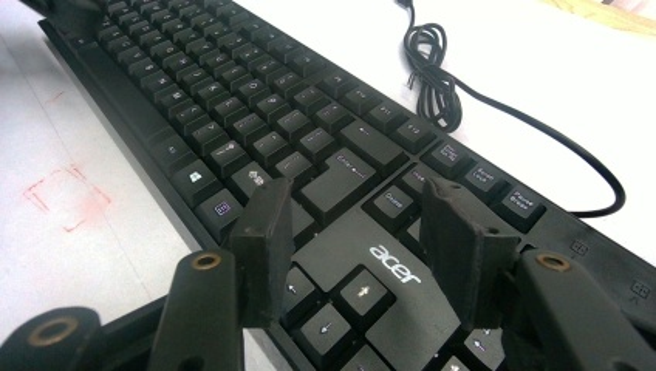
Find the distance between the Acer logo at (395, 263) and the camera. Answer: 134 millimeters
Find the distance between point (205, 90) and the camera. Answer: 194 millimeters
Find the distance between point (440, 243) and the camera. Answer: 88 millimeters
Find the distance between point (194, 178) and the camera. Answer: 157 millimeters
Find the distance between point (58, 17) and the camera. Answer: 231 millimeters
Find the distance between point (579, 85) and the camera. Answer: 237 millimeters
